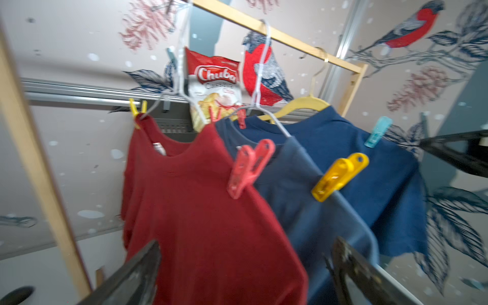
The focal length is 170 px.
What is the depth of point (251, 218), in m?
0.136
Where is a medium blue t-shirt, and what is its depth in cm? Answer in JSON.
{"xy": [383, 193], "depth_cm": 32.0}
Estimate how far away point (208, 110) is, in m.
0.468
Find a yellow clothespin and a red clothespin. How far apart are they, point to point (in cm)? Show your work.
Yellow clothespin: at (344, 168), depth ≈ 13.6 cm
Red clothespin: at (251, 159), depth ≈ 12.0 cm
Offset across the image ≈ 7.5 cm
Depth offset = 13.6 − 12.0 = 1.6 cm
Straight-line distance = √(offset across the image² + depth offset²) = √(7.5² + 1.6²) = 7.7 cm
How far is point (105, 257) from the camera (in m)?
0.484
